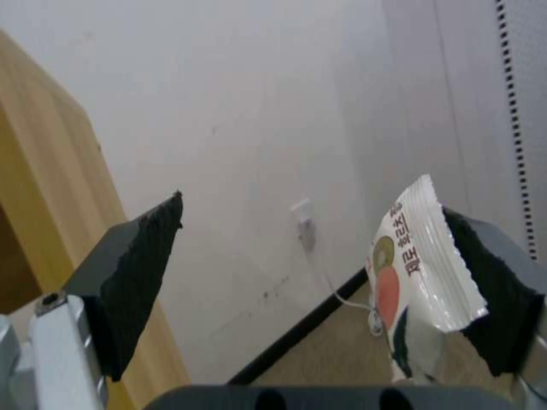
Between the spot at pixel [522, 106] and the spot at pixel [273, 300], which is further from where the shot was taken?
The spot at pixel [273, 300]
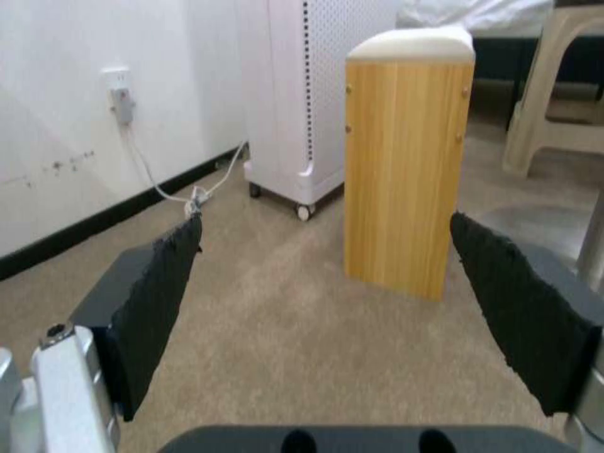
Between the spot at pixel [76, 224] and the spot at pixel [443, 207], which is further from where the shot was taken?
The spot at pixel [76, 224]
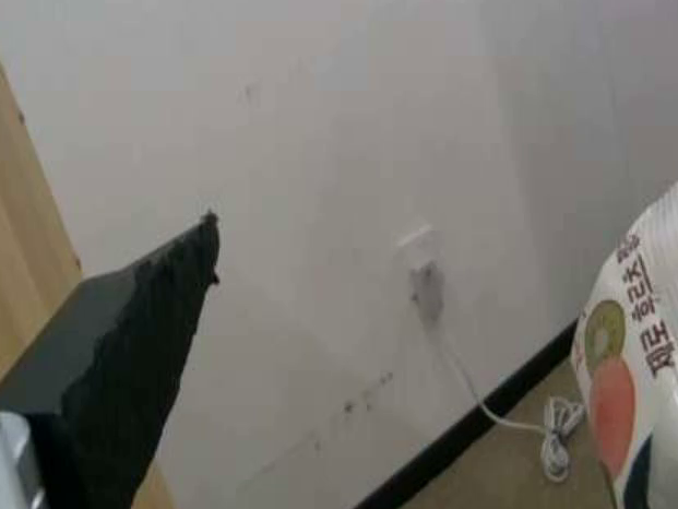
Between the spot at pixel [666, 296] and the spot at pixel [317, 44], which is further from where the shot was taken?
The spot at pixel [317, 44]
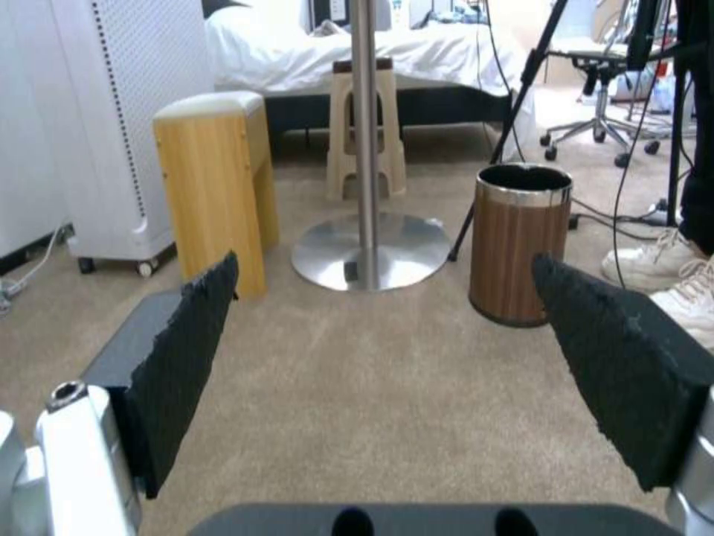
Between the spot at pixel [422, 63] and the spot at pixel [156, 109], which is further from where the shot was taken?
The spot at pixel [422, 63]
